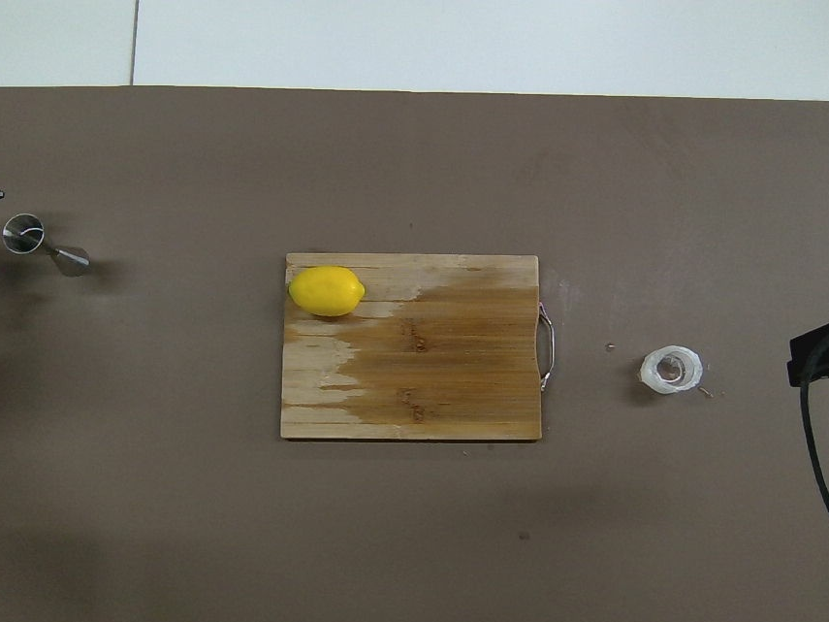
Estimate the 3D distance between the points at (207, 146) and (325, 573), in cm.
59.8
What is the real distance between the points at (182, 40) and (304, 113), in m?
0.206
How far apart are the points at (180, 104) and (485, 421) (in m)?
0.605
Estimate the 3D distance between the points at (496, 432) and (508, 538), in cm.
13.6
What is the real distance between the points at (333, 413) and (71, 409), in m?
0.339
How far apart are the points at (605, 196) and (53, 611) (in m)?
0.894
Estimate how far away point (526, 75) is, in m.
0.940
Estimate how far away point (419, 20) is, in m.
0.955
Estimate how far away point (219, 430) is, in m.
0.860
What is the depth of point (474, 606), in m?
0.842
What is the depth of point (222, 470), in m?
0.855
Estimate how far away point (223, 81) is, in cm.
92.9
